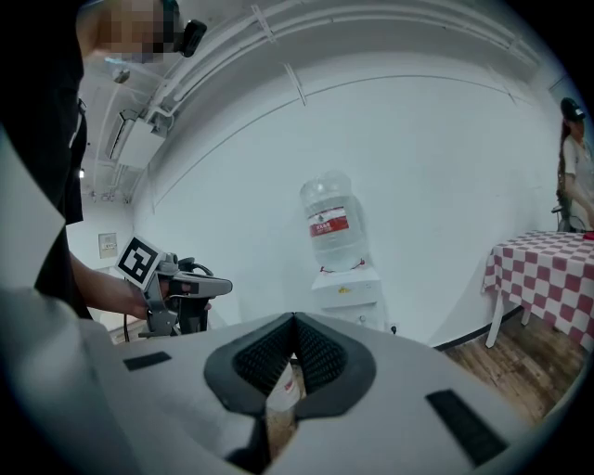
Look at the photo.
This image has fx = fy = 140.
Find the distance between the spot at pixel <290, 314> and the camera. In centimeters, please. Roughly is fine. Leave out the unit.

10

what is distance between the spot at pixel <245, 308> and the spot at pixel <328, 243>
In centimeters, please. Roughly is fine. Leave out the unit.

92

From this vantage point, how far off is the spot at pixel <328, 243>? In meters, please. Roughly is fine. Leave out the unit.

0.59

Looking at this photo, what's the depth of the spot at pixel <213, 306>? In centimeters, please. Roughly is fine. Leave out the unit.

121

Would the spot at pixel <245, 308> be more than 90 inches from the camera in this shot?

no

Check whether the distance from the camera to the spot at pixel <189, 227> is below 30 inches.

no

